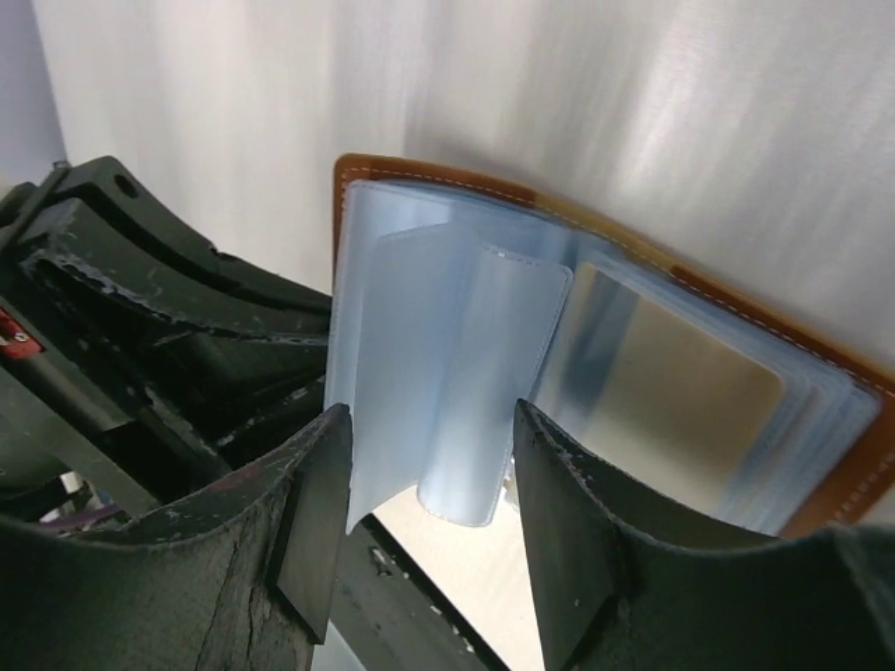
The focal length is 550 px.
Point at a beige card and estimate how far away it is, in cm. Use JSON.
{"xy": [685, 404], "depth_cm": 12.9}
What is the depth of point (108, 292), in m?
0.127
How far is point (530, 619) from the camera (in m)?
0.216
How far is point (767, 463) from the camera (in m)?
0.120
